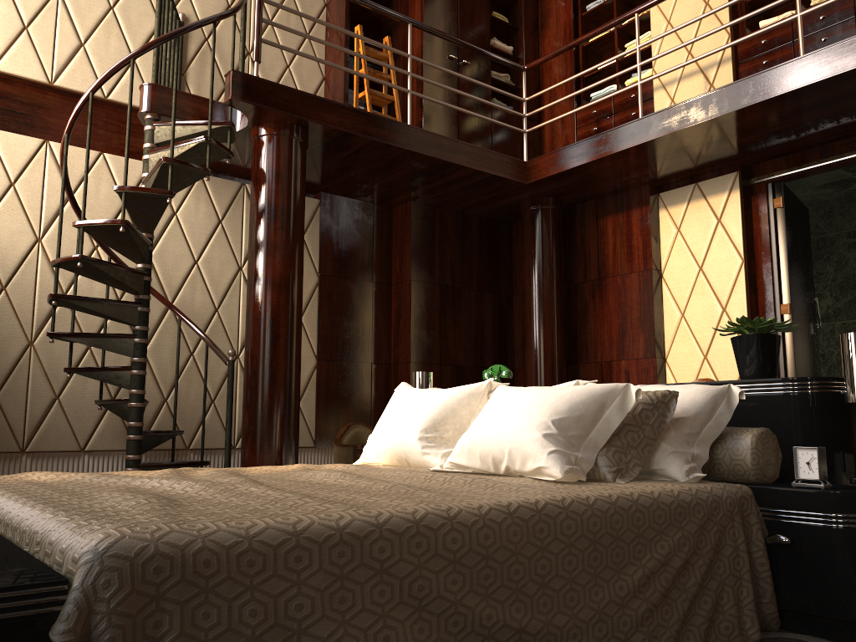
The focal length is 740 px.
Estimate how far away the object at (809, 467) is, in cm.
188.6
